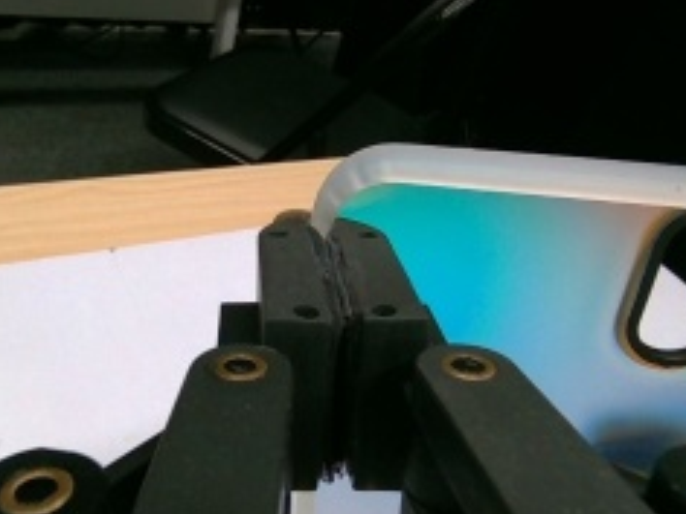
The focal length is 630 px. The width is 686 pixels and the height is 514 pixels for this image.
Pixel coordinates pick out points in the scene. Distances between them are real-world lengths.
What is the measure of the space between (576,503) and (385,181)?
0.072m

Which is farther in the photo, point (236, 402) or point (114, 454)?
point (114, 454)

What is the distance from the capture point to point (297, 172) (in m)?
0.500

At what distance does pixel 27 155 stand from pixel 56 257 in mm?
1226

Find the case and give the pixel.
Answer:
[547,286]

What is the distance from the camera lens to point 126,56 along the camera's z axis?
6.162 feet

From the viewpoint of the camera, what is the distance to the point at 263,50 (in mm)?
1141

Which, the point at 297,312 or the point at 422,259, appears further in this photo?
the point at 422,259

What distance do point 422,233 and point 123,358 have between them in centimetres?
21.7

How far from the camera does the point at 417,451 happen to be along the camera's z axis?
0.079m

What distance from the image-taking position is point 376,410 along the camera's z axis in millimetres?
83

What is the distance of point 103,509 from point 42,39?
2.087 m

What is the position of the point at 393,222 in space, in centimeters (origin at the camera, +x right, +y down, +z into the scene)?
(0.9, -0.7, 12.2)

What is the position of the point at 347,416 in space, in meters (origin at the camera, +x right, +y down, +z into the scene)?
(0.000, 0.022, 0.086)

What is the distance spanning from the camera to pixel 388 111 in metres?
1.061

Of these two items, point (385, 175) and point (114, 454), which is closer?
point (385, 175)

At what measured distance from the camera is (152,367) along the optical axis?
0.296m

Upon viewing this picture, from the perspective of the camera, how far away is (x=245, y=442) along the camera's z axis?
0.199 feet
